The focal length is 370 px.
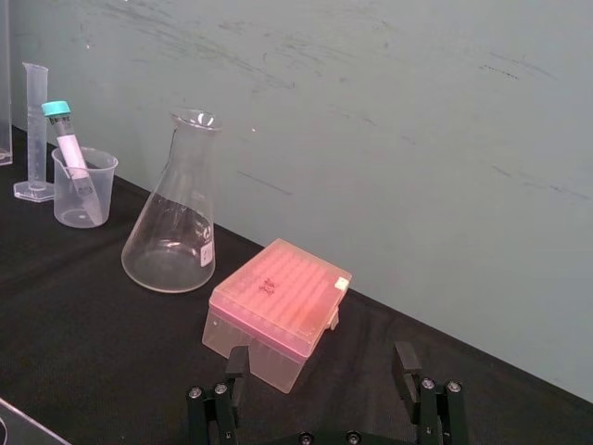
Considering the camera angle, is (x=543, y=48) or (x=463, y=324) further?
(x=463, y=324)

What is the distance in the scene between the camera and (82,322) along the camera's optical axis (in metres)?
0.270

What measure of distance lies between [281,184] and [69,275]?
1.428 feet

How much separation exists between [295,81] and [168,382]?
522 mm

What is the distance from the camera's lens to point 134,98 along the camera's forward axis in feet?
2.433

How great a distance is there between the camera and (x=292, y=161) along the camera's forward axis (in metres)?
0.669

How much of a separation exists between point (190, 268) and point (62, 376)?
0.119m

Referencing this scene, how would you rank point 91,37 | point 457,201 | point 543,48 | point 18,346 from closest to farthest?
1. point 18,346
2. point 543,48
3. point 457,201
4. point 91,37

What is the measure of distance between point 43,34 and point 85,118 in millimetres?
185

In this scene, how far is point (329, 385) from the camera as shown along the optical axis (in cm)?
29.6

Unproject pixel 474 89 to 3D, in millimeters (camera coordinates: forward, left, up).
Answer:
(534, -258, 205)

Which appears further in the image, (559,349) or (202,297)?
(559,349)

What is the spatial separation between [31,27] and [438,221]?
921mm

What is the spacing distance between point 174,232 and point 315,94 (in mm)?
409

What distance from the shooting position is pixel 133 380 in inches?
9.57

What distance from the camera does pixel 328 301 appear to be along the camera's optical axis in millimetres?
300

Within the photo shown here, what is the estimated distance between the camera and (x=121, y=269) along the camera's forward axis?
331mm

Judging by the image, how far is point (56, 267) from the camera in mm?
308

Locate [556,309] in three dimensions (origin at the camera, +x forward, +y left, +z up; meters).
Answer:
(0.591, -0.419, -0.132)

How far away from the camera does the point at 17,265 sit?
0.296m

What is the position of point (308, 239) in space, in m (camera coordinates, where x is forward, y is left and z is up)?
(0.708, -0.015, -0.022)

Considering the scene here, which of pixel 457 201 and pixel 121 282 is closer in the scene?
pixel 121 282

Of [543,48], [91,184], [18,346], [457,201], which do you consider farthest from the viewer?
[457,201]
